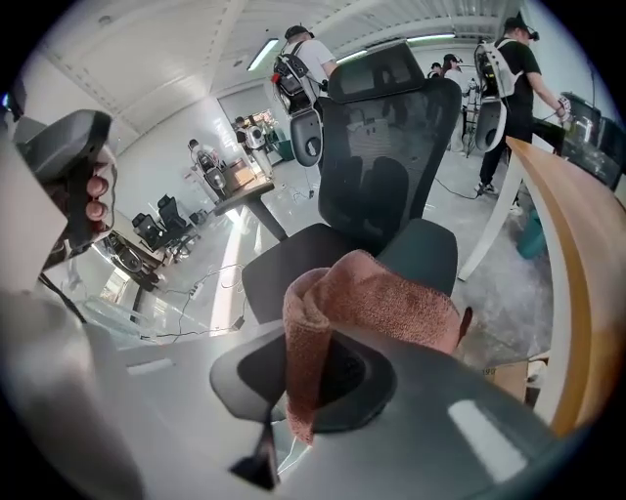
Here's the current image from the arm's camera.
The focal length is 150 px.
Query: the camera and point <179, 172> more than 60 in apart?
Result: yes
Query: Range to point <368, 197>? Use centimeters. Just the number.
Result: 51.1
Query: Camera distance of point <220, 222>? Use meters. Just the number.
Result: 2.695
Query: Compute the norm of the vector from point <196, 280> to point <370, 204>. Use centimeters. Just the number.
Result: 214.1
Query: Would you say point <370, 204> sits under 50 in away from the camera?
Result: yes
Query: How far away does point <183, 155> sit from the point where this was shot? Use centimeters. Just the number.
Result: 272.5
